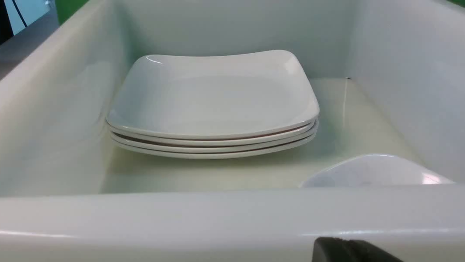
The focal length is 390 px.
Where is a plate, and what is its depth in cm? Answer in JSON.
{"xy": [227, 97], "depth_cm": 50.3}
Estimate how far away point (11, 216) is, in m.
0.159
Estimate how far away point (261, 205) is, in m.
0.157
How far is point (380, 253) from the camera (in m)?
0.104
